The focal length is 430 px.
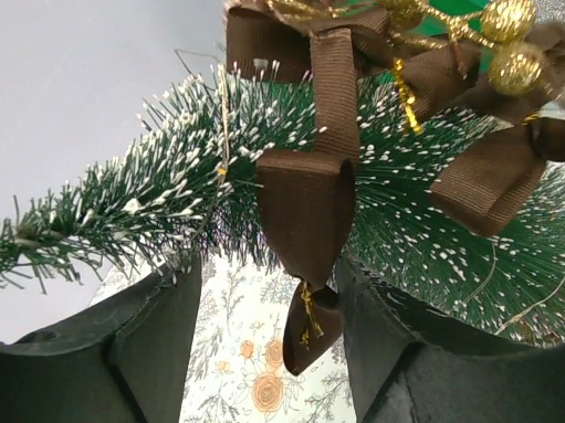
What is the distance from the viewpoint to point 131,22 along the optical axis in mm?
614

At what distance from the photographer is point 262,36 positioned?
149 millimetres

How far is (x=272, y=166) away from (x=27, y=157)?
1.809 ft

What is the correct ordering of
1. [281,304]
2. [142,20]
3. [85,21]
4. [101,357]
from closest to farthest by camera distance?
[101,357], [281,304], [85,21], [142,20]

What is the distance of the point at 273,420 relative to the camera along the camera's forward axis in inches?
17.55

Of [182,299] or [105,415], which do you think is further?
[182,299]

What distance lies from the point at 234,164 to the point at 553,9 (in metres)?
0.521

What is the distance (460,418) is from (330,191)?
0.074 metres

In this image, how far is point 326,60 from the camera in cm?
13.0

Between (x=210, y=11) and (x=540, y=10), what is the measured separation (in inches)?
18.88

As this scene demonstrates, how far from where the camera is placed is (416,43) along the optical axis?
13.5 centimetres

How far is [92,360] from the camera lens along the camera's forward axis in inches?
2.44

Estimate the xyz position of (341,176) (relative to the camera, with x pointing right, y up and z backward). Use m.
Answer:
(0.016, 0.010, -0.122)

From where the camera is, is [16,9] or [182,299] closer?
[182,299]

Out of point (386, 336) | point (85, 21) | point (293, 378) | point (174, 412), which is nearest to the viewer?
point (386, 336)

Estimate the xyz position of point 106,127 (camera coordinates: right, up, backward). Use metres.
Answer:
(-0.261, 0.125, -0.630)

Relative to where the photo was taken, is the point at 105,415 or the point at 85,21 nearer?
the point at 105,415

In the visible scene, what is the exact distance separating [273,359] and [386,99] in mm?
389

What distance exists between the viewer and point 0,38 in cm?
50.2

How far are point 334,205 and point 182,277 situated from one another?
48 mm

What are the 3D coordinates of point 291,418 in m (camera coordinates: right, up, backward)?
(0.009, -0.209, -0.437)

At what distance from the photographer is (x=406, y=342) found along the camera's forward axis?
76 mm

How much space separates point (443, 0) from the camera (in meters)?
0.516
